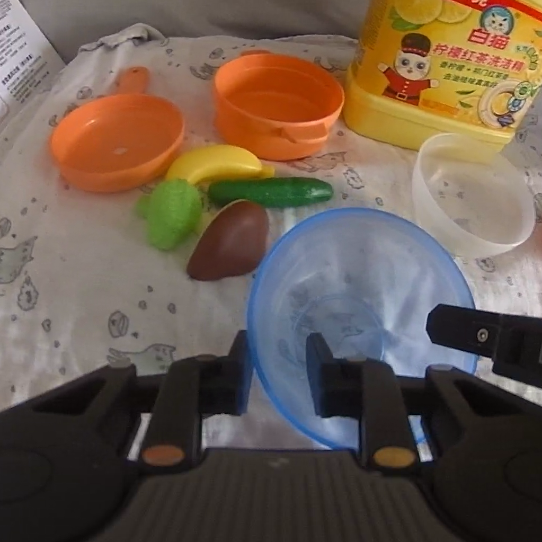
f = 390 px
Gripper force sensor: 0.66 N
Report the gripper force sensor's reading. 0.66 N
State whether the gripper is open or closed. The gripper is open.
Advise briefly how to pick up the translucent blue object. Pinch its rim gently.
Planning a pinch grasp on the green toy vegetable @ (174,214): how wide is it? 37 millimeters
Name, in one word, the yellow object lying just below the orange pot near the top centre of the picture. banana
How far into the scene is the translucent blue plastic bowl @ (359,309), counting from the camera? 186 millimeters
How wide does the hand have to open to take the toy banana @ (216,163)? 23 millimeters
